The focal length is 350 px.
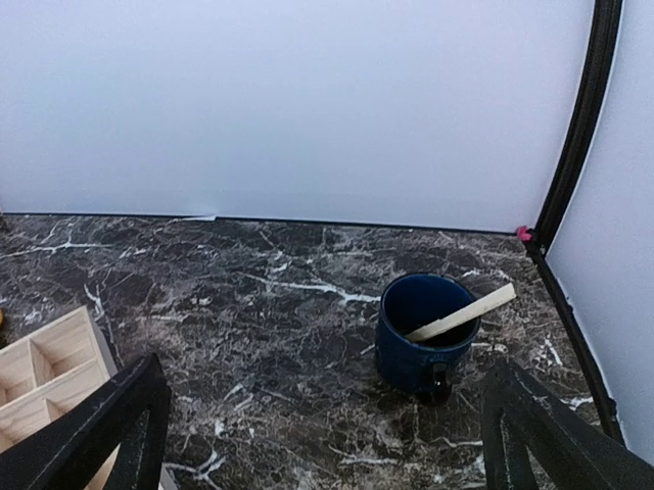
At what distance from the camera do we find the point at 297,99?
444 mm

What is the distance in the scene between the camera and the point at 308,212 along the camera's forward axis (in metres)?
0.552

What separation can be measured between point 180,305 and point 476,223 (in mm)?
466

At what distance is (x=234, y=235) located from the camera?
49.8cm

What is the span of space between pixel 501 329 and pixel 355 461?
22.9cm

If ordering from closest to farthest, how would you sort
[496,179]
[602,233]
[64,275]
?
[602,233] → [64,275] → [496,179]

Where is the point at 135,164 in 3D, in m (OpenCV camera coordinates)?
(-0.300, -0.134, 0.516)

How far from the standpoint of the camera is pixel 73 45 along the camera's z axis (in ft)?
1.275

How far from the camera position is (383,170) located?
500 millimetres

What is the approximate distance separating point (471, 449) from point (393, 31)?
1.546ft

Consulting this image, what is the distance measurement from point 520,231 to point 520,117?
193mm

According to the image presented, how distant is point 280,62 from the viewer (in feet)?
1.356

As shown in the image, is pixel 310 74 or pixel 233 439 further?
pixel 310 74

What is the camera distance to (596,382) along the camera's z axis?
11.49 inches

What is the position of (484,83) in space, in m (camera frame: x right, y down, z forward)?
(0.228, -0.221, 0.404)

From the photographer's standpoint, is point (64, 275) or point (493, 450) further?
point (64, 275)

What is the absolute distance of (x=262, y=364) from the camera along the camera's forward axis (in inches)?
13.22

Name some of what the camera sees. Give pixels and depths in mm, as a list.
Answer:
- glossy blue mug [406,362]: 275 mm
- flat wooden stick [462,312]: 281 mm
